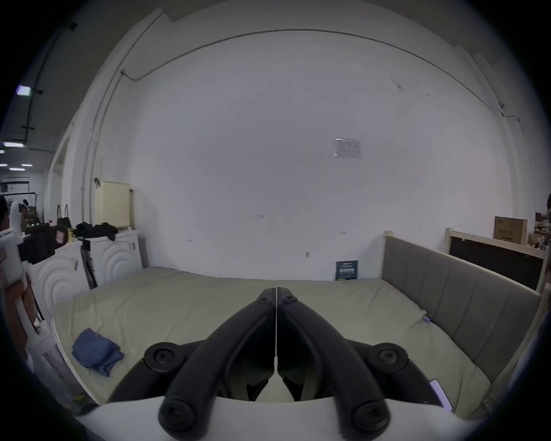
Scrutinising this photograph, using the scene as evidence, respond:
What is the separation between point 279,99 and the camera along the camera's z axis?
1.108 metres

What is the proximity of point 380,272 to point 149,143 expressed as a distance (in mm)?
2535

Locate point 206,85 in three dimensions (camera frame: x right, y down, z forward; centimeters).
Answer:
(-69.1, -135.7, 116.4)

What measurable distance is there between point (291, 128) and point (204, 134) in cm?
73.9

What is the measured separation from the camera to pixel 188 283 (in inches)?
39.51

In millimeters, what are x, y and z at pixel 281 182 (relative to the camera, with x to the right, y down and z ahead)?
(41, -277, 1157)

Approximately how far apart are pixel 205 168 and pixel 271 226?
720mm

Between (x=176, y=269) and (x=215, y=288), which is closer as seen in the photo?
(x=215, y=288)

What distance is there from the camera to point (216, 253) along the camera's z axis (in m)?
1.253

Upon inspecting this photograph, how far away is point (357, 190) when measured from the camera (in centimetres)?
109.6

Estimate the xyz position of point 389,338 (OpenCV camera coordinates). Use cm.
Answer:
(44.3, 45.8, 41.7)

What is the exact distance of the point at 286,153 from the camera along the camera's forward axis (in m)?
1.138

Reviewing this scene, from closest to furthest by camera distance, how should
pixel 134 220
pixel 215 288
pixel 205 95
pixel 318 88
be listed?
pixel 215 288 → pixel 318 88 → pixel 205 95 → pixel 134 220

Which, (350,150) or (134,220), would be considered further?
(134,220)

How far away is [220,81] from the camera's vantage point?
114.7 cm

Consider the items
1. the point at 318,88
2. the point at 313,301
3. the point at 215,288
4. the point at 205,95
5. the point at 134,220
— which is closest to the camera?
the point at 313,301

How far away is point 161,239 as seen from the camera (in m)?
1.322

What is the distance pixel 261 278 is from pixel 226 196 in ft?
2.262

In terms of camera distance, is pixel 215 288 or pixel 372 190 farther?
pixel 372 190

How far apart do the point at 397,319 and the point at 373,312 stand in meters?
0.131

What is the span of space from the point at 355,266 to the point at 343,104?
1.318 m

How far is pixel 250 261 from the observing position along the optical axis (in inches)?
48.15

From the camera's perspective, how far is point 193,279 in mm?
1086
